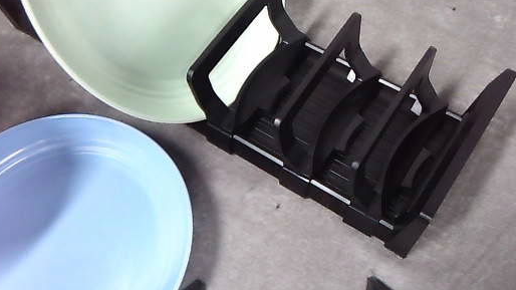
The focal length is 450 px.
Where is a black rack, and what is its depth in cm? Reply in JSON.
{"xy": [345, 120], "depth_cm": 34.5}
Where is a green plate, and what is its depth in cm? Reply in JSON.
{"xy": [124, 15], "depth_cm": 31.2}
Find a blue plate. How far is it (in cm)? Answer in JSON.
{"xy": [75, 217], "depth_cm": 33.8}
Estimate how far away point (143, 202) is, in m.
0.338
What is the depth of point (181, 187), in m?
0.320
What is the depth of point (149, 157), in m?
0.335
